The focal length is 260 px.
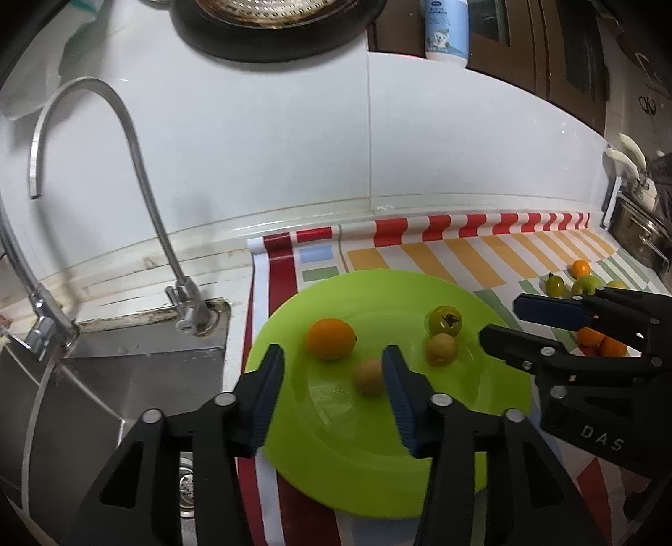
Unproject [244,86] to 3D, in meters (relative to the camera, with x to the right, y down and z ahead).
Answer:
(-0.092, -0.206, 0.197)

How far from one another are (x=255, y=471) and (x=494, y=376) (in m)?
0.187

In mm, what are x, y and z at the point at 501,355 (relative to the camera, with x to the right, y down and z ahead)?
(92, 38, 115)

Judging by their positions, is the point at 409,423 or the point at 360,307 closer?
the point at 409,423

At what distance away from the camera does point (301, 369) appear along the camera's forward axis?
0.188m

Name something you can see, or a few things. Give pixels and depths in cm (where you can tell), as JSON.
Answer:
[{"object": "green tomato", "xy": [445, 320], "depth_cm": 19.3}, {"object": "steel sink", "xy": [105, 378]}, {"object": "lime green plate", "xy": [357, 458], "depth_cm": 13.3}]

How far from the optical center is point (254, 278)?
29.8 cm

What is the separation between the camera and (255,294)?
10.85 inches

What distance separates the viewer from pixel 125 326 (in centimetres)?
25.8

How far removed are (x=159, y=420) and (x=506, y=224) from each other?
0.460 m

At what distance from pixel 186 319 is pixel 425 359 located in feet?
0.716

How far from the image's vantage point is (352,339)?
0.627 feet

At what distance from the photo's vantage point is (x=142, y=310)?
270mm

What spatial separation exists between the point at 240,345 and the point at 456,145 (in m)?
0.352

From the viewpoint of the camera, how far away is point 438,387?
17.3 cm

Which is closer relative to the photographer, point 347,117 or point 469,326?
point 469,326

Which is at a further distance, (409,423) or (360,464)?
(360,464)

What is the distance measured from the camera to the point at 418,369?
18.7 centimetres
